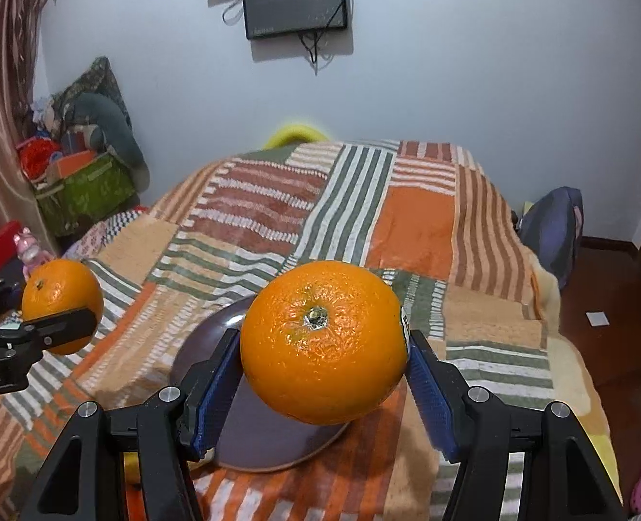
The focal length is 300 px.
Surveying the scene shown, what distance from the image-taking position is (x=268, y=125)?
119.9 cm

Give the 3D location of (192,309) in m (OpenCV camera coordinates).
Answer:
(-0.163, 0.062, 0.353)

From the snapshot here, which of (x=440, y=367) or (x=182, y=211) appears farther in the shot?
(x=182, y=211)

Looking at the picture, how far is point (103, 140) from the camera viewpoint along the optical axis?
3.718 feet

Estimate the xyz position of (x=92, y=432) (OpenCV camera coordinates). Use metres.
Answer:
(-0.057, 0.043, 0.049)

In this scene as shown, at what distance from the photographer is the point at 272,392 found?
0.09m

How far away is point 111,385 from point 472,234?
528mm

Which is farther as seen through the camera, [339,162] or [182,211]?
[339,162]

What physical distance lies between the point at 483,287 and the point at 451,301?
50 mm

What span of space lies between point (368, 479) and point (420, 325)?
6.63 inches

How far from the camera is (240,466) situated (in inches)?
7.24

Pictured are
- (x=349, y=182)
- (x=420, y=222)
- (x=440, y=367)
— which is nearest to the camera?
(x=440, y=367)

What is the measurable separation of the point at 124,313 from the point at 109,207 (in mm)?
1265

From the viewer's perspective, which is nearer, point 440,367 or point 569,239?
point 440,367

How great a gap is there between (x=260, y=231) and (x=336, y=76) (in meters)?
0.92

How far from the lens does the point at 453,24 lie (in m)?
0.80

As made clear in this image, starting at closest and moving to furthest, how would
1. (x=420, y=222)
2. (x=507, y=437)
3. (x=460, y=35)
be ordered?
(x=507, y=437), (x=420, y=222), (x=460, y=35)

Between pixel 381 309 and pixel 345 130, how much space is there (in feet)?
3.96

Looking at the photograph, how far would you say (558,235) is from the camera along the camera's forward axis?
958mm

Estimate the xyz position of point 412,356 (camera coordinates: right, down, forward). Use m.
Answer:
(0.032, 0.034, 0.097)

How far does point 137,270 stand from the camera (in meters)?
0.40

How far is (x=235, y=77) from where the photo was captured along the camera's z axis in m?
1.07

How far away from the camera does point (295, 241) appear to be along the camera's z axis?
44.0cm
